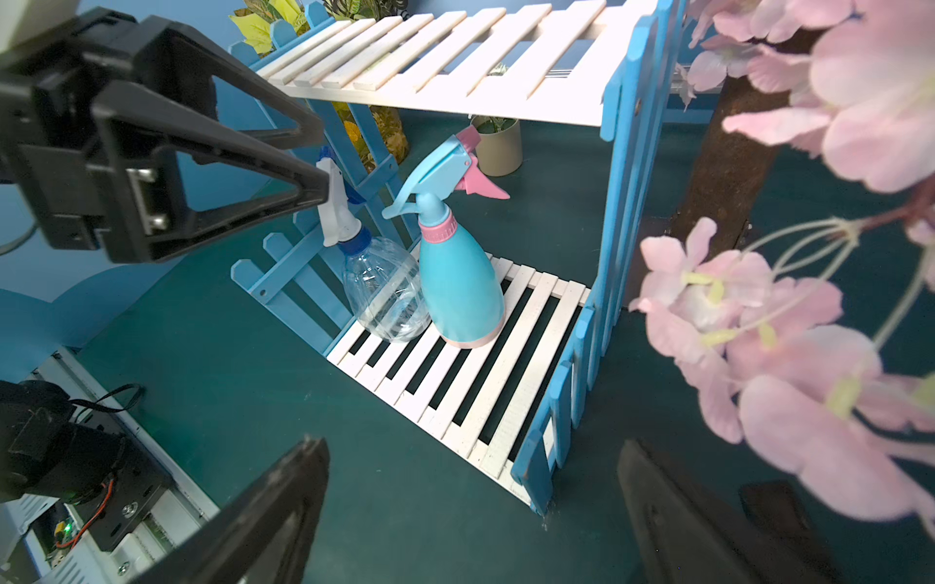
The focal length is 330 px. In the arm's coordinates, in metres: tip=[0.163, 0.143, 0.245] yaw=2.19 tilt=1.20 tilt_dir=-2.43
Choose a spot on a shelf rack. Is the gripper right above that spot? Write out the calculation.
Shelf rack: at (619, 151)
Where the gripper would land: (530, 551)
Gap right in the image ≈ 0.070 m
Gap up in the image ≈ 0.104 m
Image right, in the arm's axes = (cos(yaw), sin(yaw)) = (cos(2.19), sin(2.19)) = (-0.580, 0.814)
Image up, in the arm's axes = (-sin(yaw), cos(yaw)) = (-0.814, -0.580)
Move = gap right · image right + gap up · image up = 0.070 · (-0.580, 0.814) + 0.104 · (-0.814, -0.580) = (-0.125, -0.003) m
Goal = tip + move = (0.163, 0.143) + (-0.125, -0.003) = (0.038, 0.140) m
Distance to move = √((-0.125)² + (-0.003)²) = 0.125 m
Lined up (within 0.02 m)? 0.125 ≥ 0.02, so no
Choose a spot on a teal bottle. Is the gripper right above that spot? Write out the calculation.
Teal bottle: at (463, 288)
Where the gripper would land: (530, 551)
Gap right in the image ≈ -0.032 m
Gap up in the image ≈ 0.179 m
Image right, in the arm's axes = (cos(yaw), sin(yaw)) = (cos(2.19), sin(2.19)) = (-0.580, 0.814)
Image up, in the arm's axes = (-sin(yaw), cos(yaw)) = (-0.814, -0.580)
Move = gap right · image right + gap up · image up = -0.032 · (-0.580, 0.814) + 0.179 · (-0.814, -0.580) = (-0.127, -0.130) m
Goal = tip + move = (0.163, 0.143) + (-0.127, -0.130) = (0.036, 0.013) m
Distance to move = √((-0.127)² + (-0.130)²) = 0.182 m
Lined up (within 0.02 m)? 0.182 ≥ 0.02, so no
